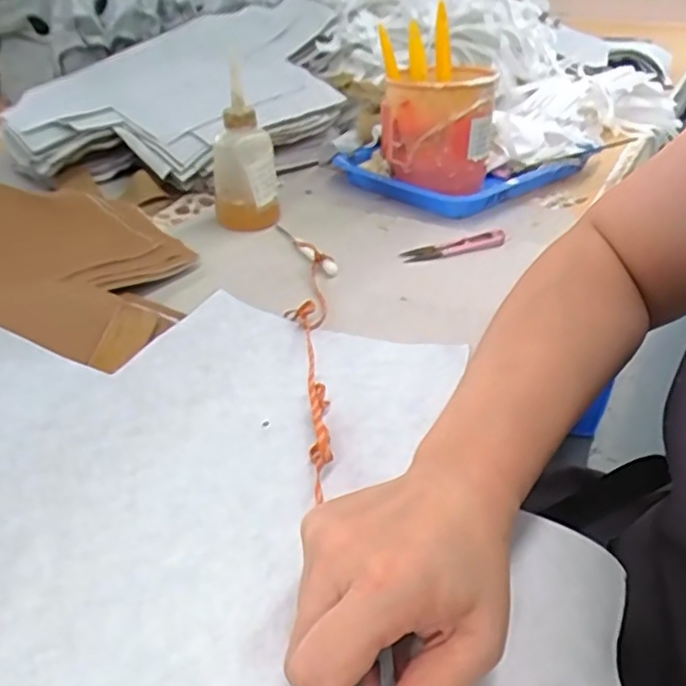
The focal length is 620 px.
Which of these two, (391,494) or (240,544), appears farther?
(240,544)

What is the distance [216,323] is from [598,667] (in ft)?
1.05

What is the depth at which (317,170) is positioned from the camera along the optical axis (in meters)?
0.79

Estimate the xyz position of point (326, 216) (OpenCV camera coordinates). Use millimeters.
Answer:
(-18, -137, 668)

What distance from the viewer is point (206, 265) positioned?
0.56 meters

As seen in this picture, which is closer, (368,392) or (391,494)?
(391,494)

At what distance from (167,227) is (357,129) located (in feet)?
0.91

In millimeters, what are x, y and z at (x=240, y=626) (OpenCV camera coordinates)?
(-43, 120, 261)

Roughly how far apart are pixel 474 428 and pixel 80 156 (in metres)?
0.62

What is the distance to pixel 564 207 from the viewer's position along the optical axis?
66.4 cm

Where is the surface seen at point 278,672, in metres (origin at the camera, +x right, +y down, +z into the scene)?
(-0.025, 0.130, 0.244)

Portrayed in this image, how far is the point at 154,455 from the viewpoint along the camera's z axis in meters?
0.35

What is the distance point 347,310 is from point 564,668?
30.2cm

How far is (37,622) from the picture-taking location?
0.870ft

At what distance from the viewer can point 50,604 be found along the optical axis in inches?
10.72

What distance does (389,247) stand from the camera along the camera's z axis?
1.932 ft

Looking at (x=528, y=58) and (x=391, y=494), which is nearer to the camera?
(x=391, y=494)

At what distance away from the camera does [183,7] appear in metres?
1.00

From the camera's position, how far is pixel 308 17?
0.88 metres

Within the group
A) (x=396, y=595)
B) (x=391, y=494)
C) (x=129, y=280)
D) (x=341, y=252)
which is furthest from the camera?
(x=341, y=252)

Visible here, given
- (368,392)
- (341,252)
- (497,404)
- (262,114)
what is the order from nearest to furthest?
(497,404) → (368,392) → (341,252) → (262,114)

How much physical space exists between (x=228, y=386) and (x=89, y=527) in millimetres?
127

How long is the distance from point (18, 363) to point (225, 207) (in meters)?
0.29
